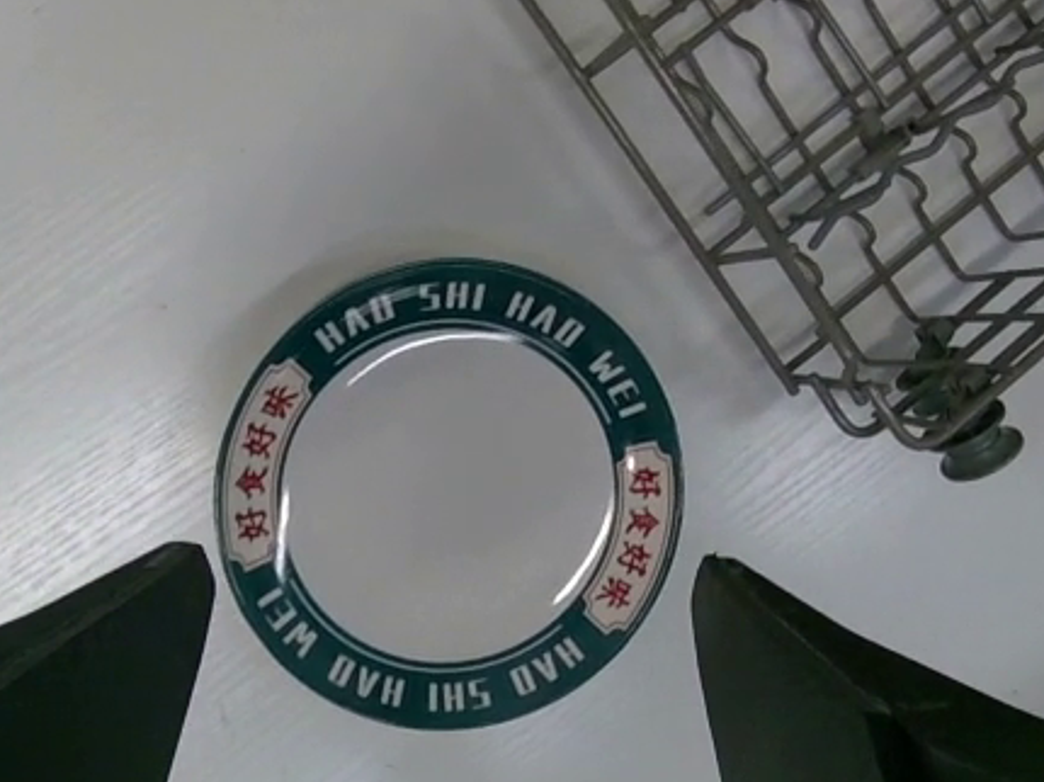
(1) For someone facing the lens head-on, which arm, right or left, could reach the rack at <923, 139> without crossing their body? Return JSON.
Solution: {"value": "left"}
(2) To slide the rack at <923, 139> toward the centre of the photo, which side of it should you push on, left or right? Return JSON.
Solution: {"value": "right"}
